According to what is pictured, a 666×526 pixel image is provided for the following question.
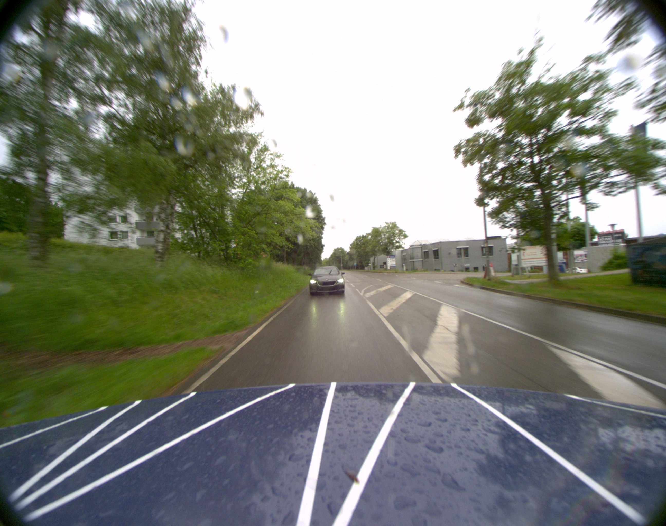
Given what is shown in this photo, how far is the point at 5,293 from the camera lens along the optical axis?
4455mm

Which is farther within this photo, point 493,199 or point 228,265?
point 228,265

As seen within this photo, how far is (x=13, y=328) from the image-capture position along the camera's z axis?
4.18 m

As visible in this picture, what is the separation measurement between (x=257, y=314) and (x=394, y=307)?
476 centimetres

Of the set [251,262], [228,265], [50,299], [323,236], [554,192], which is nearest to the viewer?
[50,299]

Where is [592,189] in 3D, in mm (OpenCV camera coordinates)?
(9085, -2656, 8227)

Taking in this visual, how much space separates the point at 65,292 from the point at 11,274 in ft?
3.24

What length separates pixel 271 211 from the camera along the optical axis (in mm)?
19640

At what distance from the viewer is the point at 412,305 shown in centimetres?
857

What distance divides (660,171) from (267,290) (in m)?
17.1

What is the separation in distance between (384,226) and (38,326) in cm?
3790

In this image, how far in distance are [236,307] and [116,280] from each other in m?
3.81

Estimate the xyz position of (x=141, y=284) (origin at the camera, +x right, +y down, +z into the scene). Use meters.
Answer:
(-6.22, 0.63, 7.56)

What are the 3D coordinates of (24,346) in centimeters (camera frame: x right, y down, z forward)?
(-553, 144, 417)

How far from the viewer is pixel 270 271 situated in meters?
22.0

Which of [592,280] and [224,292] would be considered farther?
[592,280]

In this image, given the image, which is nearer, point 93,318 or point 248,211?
point 93,318

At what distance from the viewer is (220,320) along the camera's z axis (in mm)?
7602

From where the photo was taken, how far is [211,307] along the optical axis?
8652mm

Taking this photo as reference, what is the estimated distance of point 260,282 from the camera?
16.7 metres

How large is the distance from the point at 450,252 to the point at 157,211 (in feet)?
139

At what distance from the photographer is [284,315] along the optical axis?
8.07 metres

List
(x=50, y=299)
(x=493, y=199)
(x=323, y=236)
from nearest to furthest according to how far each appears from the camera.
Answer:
(x=50, y=299) → (x=493, y=199) → (x=323, y=236)
